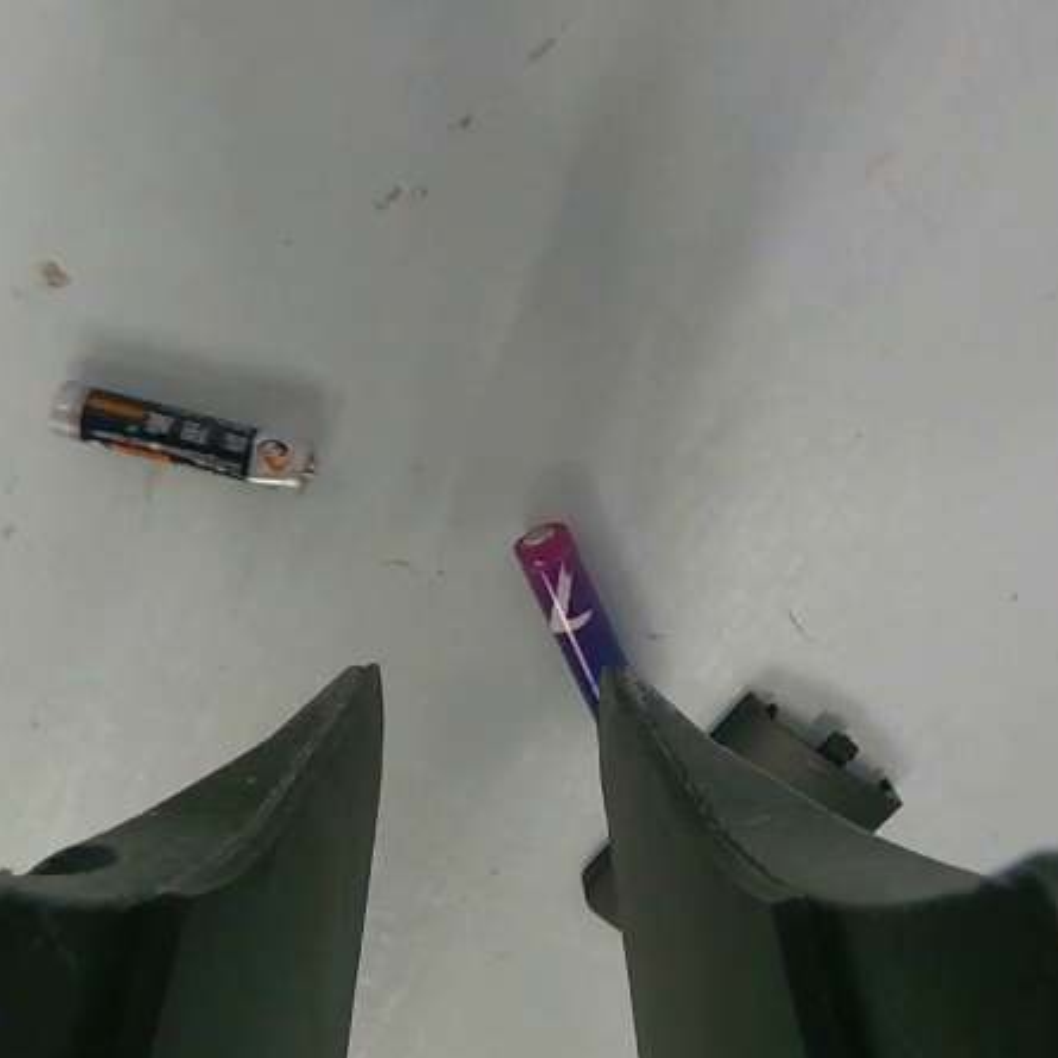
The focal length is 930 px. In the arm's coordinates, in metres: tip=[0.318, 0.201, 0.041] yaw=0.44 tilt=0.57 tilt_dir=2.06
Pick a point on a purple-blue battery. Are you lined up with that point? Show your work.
Purple-blue battery: pixel (550, 559)
Where the gripper would land: (493, 623)
Error right in the picture ≈ 0.010 m
Error up in the picture ≈ 0.015 m
Picture right, in the arm's axes = (cos(yaw), sin(yaw)) = (cos(0.44), sin(0.44)) = (0.905, 0.426)
Picture up, in the arm's axes = (-sin(yaw), cos(yaw)) = (-0.426, 0.905)
Move = error right * picture right + error up * picture up = 0.010 * (0.905, 0.426) + 0.015 * (-0.426, 0.905) = (0.003, 0.018) m
New position = tip + move = (0.318, 0.201) + (0.003, 0.018) = (0.321, 0.219) m
Length of the move = sqrt(0.003^2 + 0.018^2) = 0.018 m
Lined up (within 0.02 m)? 0.018 < 0.02, so yes
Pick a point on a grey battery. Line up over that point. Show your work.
Grey battery: pixel (134, 426)
Where the gripper would land: (493, 623)
Error right in the picture ≈ -0.058 m
Error up in the picture ≈ 0.039 m
Picture right, in the arm's axes = (cos(yaw), sin(yaw)) = (cos(0.44), sin(0.44)) = (0.905, 0.426)
Picture up, in the arm's axes = (-sin(yaw), cos(yaw)) = (-0.426, 0.905)
Move = error right * picture right + error up * picture up = -0.058 * (0.905, 0.426) + 0.039 * (-0.426, 0.905) = (-0.069, 0.011) m
New position = tip + move = (0.318, 0.201) + (-0.069, 0.011) = (0.249, 0.212) m
Length of the move = sqrt((-0.069)^2 + 0.011^2) = 0.070 m
Already lined up (within 0.02 m)? 0.070 >= 0.02, so no
